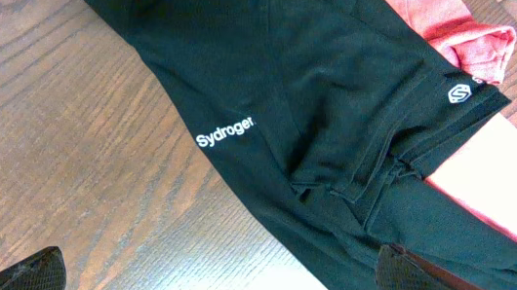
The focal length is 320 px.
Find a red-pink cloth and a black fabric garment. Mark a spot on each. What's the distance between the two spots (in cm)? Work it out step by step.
Red-pink cloth: pixel (484, 176), depth ≈ 30.2 cm
Black fabric garment: pixel (312, 90), depth ≈ 29.7 cm
Offset in the image plane ≈ 18.7 cm
Depth offset = 30.2 - 29.7 = 0.5 cm
Total distance = sqrt(offset in the image plane^2 + depth offset^2) = sqrt(18.7^2 + 0.5^2) = 18.7 cm
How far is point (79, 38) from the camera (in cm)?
30.8
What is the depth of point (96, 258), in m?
0.308
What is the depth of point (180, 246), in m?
0.310
